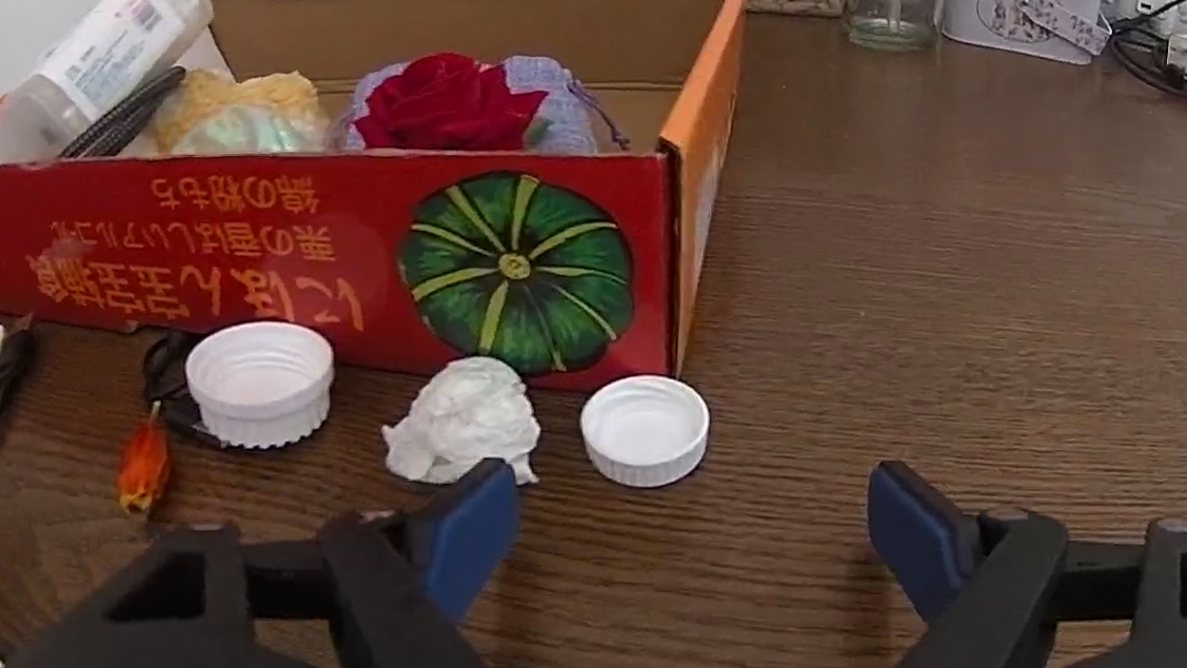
> If you tore the picture into two strips with a vertical tear separating the red rose near column 443, row 99 from the white cap near column 643, row 428, which strip would the white cap near column 643, row 428 be on, the left or right strip? Format: JSON
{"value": "right"}
> To set a block down between the white cap near column 643, row 428 and the red rose near column 443, row 99 in the image, which side of the white cap near column 643, row 428 should it go on, left or right? Format: JSON
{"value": "left"}
